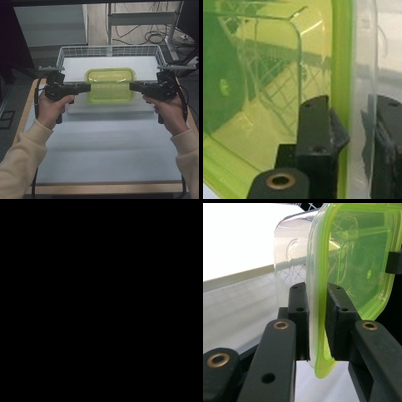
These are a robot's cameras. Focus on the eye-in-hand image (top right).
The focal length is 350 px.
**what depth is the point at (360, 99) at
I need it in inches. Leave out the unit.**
3.7

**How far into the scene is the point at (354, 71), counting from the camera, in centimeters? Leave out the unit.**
9.2

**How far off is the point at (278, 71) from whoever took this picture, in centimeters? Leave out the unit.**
18.1

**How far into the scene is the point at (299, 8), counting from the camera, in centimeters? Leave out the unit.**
16.5

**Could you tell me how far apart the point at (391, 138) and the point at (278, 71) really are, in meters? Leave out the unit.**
0.109

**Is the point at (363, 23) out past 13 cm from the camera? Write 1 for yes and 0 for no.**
0

